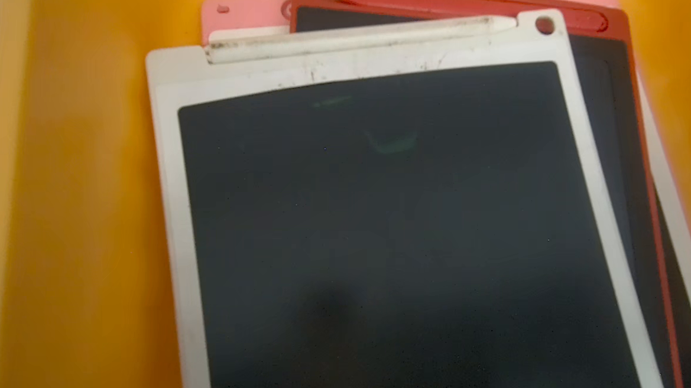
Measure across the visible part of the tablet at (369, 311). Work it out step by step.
Real span ≈ 14.7 cm
Opposite edges: (178, 331), (633, 284)
Apparent span = √((633 − 178)² + (331 − 284)²) = 457 px
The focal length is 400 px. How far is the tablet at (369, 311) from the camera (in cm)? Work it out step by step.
Distance from the camera = focal length × real span ÷ apparent span = 400 × 14.7 ÷ 457 = 12.9 cm
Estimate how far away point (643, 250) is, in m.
0.148
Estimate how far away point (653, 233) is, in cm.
15.0
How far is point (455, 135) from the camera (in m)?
0.138
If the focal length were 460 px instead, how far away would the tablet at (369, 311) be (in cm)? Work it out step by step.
Distance from the camera = focal length × real span ÷ apparent span = 460 × 14.7 ÷ 457 = 14.8 cm
